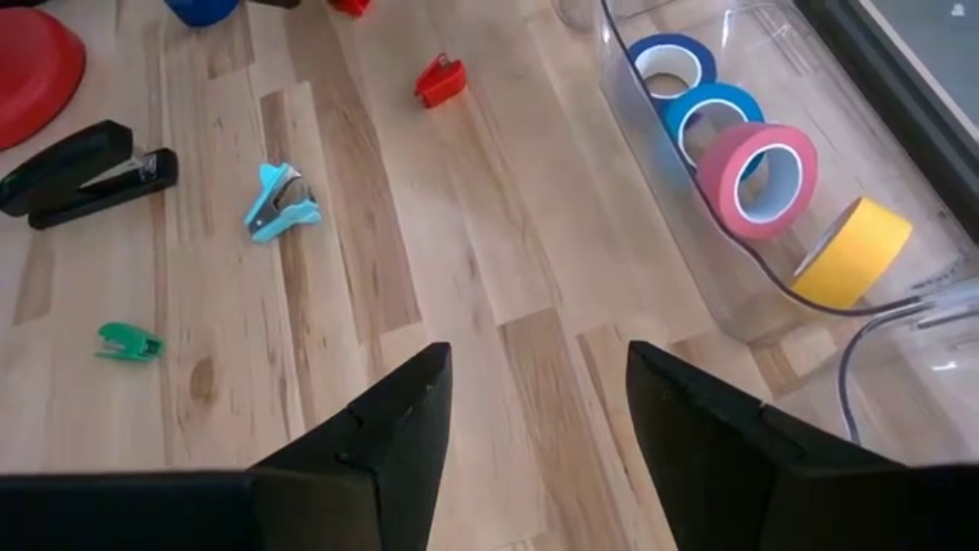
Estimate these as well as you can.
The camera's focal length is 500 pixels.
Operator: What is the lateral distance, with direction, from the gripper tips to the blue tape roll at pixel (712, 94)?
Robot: Right: 11.3 centimeters.
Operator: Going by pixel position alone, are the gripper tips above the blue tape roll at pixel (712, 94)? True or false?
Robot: False.
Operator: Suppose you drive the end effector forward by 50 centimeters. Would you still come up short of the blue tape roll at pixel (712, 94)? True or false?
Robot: False.
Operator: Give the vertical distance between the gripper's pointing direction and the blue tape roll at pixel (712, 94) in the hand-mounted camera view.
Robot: Up: 5.3 centimeters.
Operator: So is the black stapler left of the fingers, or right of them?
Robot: Left.
